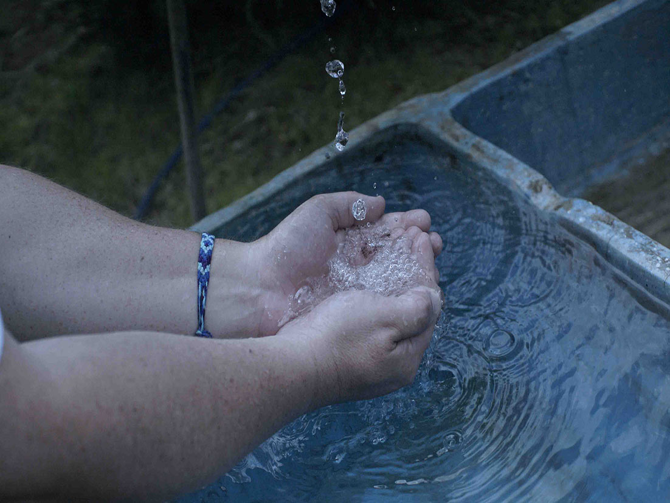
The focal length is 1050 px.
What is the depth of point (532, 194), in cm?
65.7
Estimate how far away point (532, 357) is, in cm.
60.9
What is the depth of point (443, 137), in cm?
71.9
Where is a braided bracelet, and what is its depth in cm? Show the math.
Location: (203, 280)
Opposite edges: (201, 337), (205, 232)
Span in pixels = sqrt((205 - 201)^2 + (337 - 232)^2) = 105 px
True span ≈ 6.2 cm
Distance = focal length * true span / span in pixels = 1050 * 6.2 / 105 = 62.0 cm
